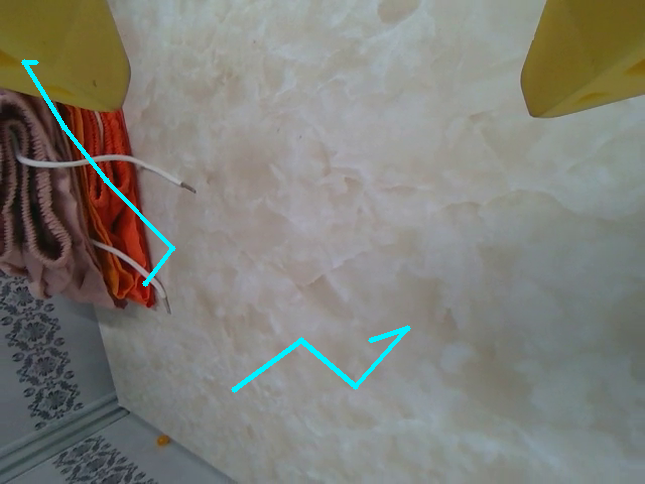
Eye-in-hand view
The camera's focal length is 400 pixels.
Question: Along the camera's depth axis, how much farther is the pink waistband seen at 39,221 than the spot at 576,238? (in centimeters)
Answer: Around 20.7 cm.

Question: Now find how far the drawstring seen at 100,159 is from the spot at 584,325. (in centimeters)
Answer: Around 42.9 cm.

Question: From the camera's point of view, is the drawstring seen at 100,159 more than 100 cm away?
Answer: No.

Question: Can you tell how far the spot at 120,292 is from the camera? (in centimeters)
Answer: Around 45.8 cm.

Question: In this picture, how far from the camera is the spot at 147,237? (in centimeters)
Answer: Around 45.1 cm.

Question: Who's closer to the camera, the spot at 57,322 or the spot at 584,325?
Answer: The spot at 584,325.

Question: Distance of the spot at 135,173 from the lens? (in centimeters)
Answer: Around 43.3 cm.

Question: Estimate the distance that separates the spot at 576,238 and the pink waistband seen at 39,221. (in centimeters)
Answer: Around 45.0 cm.

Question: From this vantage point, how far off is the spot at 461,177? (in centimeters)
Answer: Around 20.8 cm.

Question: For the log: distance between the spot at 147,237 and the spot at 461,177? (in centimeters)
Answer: Around 37.0 cm.

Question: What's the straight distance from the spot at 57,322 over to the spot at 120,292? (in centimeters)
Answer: Around 28.8 cm.

